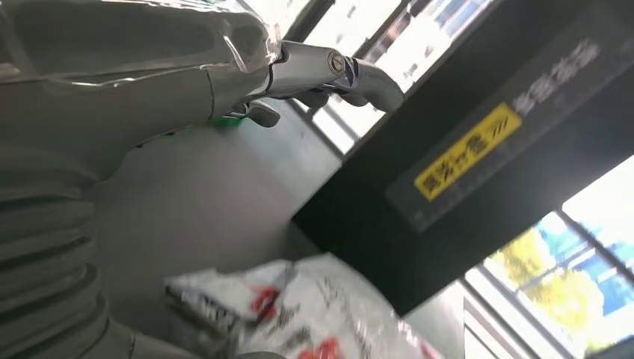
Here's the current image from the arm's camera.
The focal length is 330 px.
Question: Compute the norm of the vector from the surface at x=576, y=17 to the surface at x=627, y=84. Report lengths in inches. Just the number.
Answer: 2.4

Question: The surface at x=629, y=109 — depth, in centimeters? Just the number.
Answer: 23.1

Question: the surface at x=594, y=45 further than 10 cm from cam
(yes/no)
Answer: yes

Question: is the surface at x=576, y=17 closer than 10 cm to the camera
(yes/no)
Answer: no

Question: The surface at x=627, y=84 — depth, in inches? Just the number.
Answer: 9.0

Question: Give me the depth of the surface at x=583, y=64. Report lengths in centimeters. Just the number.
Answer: 23.6

